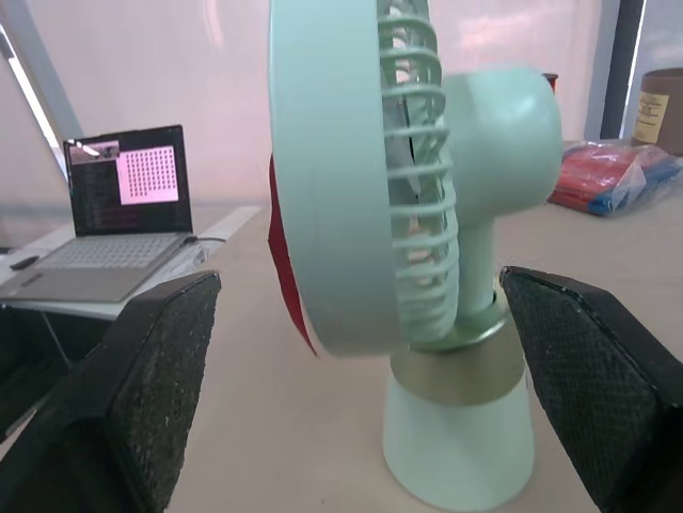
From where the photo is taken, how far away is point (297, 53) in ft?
0.286

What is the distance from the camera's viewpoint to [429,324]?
112 millimetres

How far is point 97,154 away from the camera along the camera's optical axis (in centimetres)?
81.3

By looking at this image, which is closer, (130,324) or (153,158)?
(130,324)

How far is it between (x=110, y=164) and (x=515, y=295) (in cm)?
88.7

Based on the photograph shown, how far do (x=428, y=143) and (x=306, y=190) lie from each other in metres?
0.032

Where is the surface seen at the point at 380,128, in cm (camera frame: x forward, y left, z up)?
(8.6, -0.7, 2.6)

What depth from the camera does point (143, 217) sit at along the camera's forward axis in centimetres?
81.3

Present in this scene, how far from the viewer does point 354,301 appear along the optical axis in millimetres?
100

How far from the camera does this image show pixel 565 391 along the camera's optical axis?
7.8 cm

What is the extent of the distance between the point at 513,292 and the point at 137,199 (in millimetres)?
844

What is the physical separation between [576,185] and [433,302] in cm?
47.2

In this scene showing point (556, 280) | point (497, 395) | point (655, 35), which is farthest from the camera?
point (655, 35)

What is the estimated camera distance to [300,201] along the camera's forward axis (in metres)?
0.087

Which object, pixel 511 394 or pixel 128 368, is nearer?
pixel 128 368

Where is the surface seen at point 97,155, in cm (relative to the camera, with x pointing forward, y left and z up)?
(81.3, 48.7, 19.6)

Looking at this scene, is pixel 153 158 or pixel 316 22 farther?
pixel 153 158

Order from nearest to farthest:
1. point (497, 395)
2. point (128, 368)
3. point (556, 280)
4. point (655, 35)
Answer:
point (128, 368) < point (556, 280) < point (497, 395) < point (655, 35)

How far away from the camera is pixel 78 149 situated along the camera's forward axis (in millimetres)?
822

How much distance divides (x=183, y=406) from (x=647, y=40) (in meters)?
0.977

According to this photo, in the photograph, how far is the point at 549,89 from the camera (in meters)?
0.135

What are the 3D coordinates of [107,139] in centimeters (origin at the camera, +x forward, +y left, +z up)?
(80.2, 46.2, 22.4)

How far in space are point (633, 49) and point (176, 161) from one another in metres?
0.842
